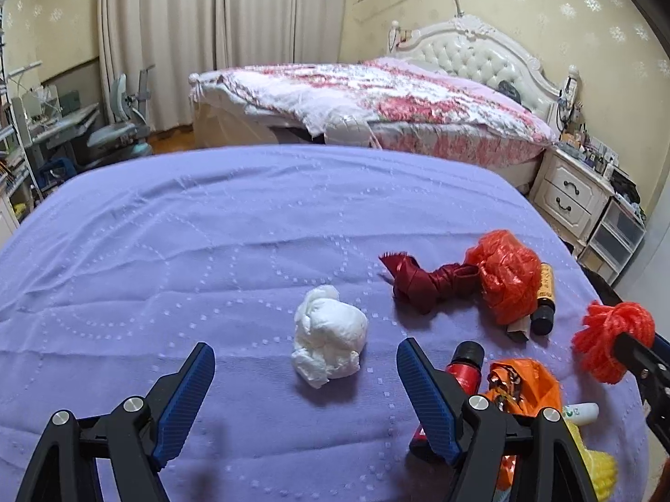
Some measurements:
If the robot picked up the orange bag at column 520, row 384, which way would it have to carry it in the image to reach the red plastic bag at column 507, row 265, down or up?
Up

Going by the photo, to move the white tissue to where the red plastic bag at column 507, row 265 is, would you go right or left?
Right

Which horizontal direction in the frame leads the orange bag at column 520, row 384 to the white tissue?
Left

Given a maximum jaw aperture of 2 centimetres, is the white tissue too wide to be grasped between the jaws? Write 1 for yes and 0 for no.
1

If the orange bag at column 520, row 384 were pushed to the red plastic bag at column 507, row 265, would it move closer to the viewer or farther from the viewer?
Farther

